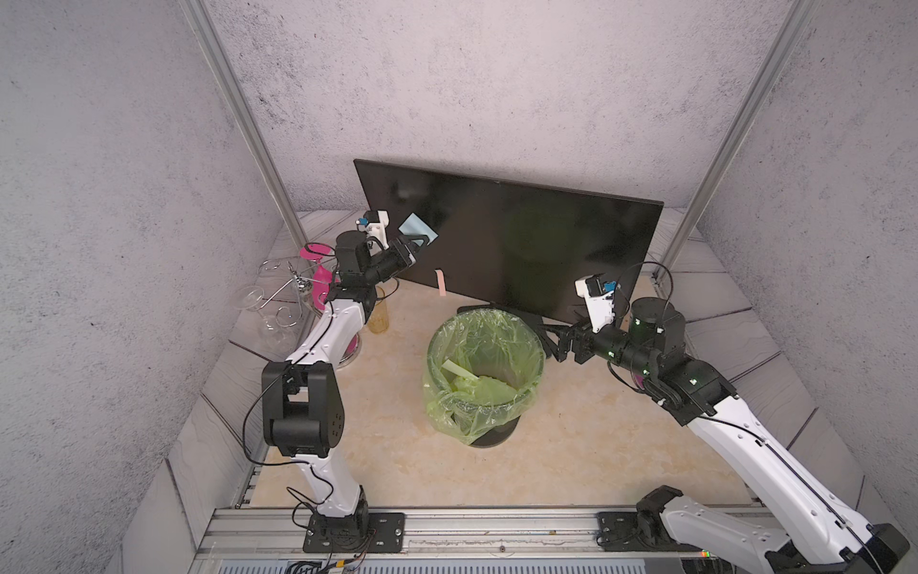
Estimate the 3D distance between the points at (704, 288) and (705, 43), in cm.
62.8
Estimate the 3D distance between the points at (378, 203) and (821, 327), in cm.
94.7
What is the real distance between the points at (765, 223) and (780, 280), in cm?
14.0
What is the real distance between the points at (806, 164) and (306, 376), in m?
1.01
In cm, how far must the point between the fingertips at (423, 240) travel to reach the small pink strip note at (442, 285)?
13.5
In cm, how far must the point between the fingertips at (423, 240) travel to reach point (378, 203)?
13.7
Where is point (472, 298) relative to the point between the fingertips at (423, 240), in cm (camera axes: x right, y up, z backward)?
11.6, -13.5, -10.5
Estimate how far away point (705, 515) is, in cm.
57.8
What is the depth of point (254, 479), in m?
0.84
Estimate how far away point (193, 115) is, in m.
0.72
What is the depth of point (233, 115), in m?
0.84
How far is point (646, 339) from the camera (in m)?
0.51
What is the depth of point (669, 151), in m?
0.94
